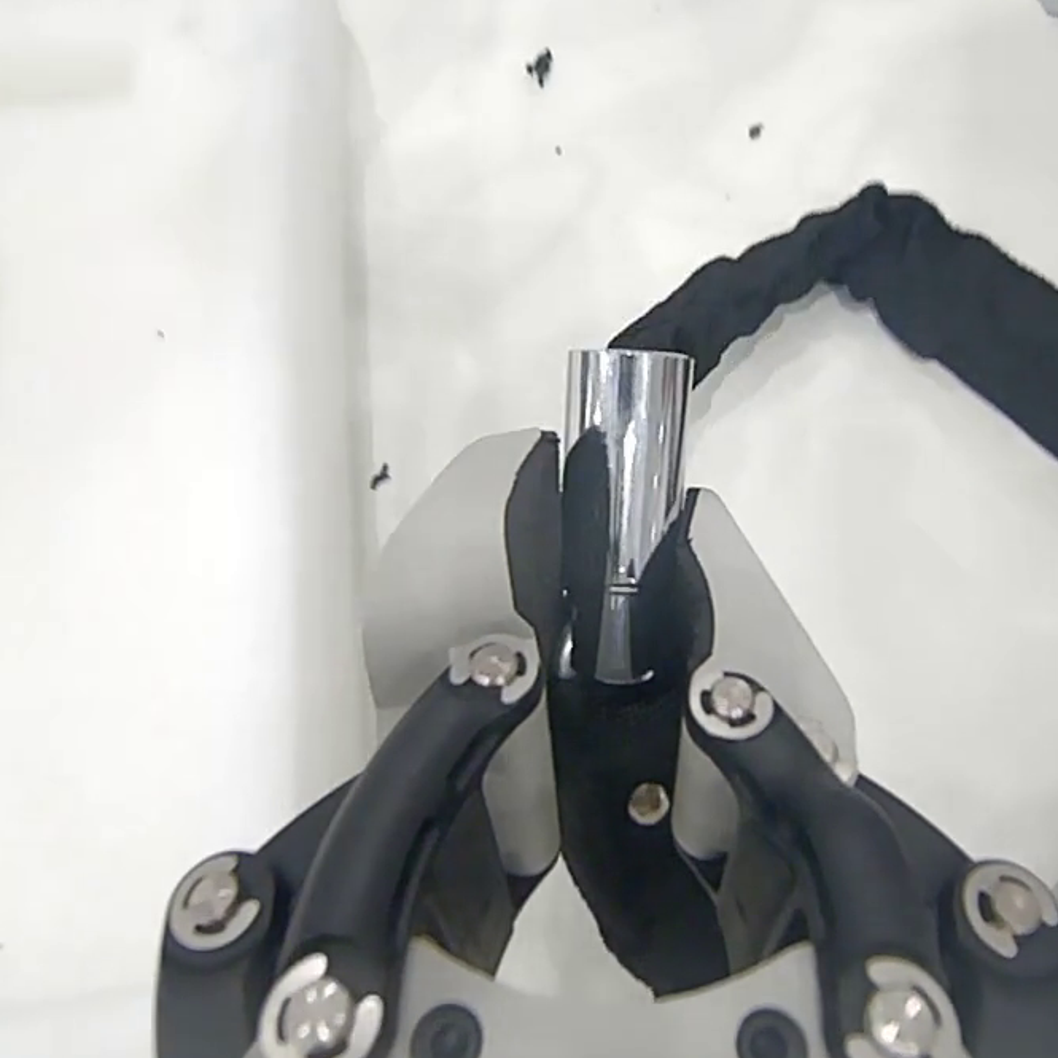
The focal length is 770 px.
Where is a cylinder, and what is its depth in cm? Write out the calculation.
Position in the image: (629, 398)
Edges: (612, 683), (631, 351)
Span in the image = √((631 - 612)² + (683 - 351)²) = 333 px
True span ≈ 5.0 cm
Depth = focal length · true span / span in the image = 770 · 5.0 / 333 = 11.6 cm
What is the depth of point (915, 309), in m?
0.21
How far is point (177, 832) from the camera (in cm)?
13.4
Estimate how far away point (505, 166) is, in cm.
23.6
